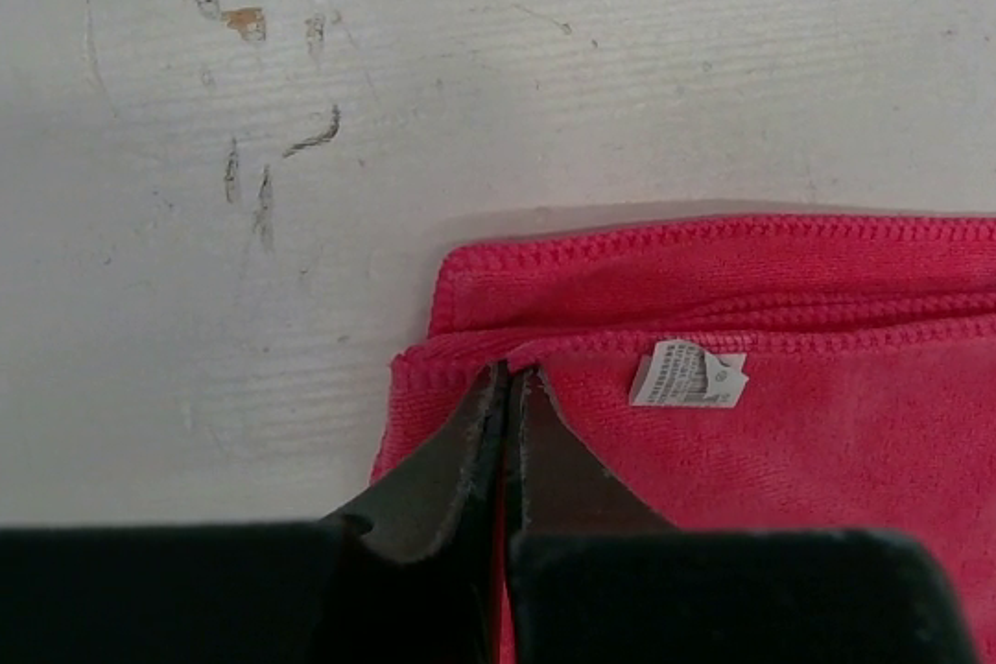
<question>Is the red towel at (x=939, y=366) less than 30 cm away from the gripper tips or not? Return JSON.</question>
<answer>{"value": true}</answer>
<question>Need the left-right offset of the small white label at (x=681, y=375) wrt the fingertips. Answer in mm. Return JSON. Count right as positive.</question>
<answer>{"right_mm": 38}</answer>
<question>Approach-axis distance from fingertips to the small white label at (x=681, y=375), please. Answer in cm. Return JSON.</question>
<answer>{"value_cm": 1.0}</answer>
